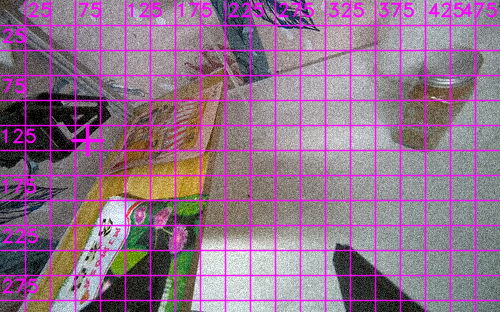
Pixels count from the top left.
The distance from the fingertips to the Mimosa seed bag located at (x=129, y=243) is 4.9 inches.
